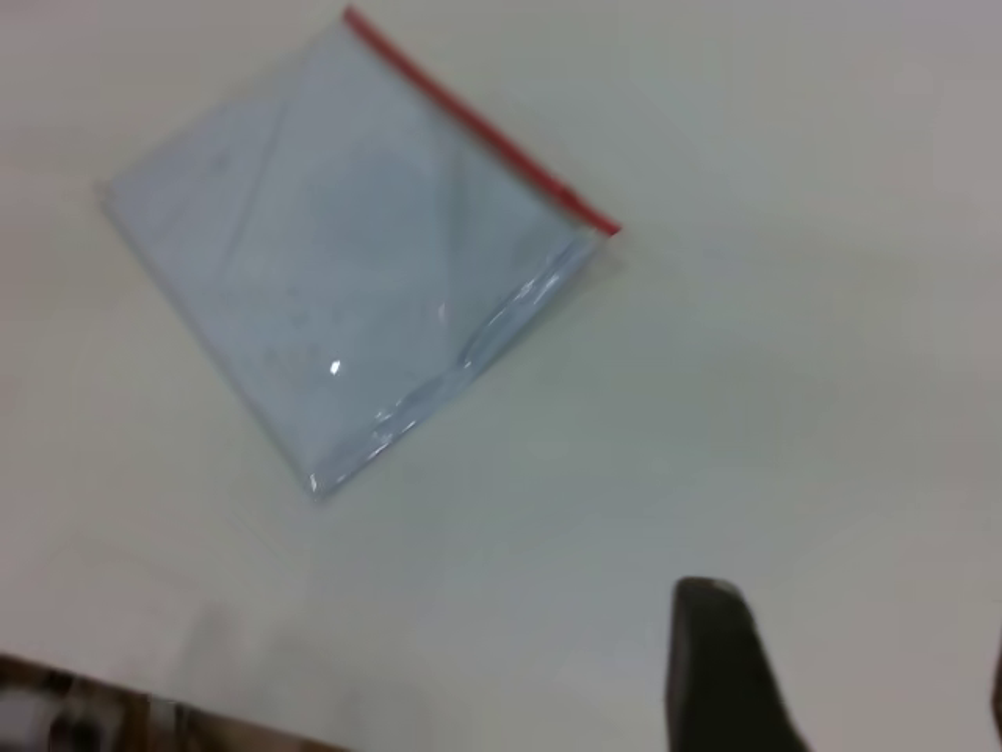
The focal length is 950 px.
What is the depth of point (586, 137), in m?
0.60
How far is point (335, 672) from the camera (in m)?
0.49
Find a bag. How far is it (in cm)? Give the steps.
Location: (345, 235)
Edges: (206, 347), (500, 133)
Span in the image = √((500 - 206)² + (347 - 133)²) = 364 px
True span ≈ 23.2 cm
Distance from the camera = focal length × true span / span in the image = 950 × 23.2 / 364 = 60.5 cm
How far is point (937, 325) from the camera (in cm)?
49.5
